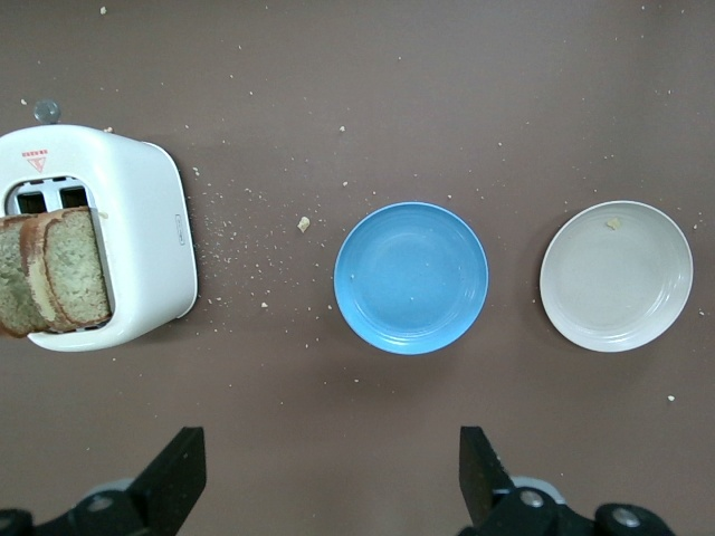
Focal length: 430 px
Is the toaster near <134, 240> further away from the camera than point <78, 455>?
Options: Yes | No
Answer: No
Please report the distance between the lens and point <66, 317>.
Options: 396 millimetres | 855 millimetres
Answer: 396 millimetres
What distance separates point <208, 369> from the camera?
Options: 598 millimetres | 284 millimetres
Answer: 598 millimetres
Estimate the real-world distance between the toaster near <134, 240> and point <303, 172>.
Options: 375 millimetres | 223 millimetres
Answer: 223 millimetres
What is the depth value of point <303, 172>?
Options: 1137 millimetres | 561 millimetres
Answer: 561 millimetres
From this vantage point, how far off is point <574, 336>?
Options: 234 millimetres | 881 millimetres | 364 millimetres | 566 millimetres
Answer: 566 millimetres
Depth estimate for point <587, 476>, please.
Options: 612 millimetres | 433 millimetres
Answer: 612 millimetres
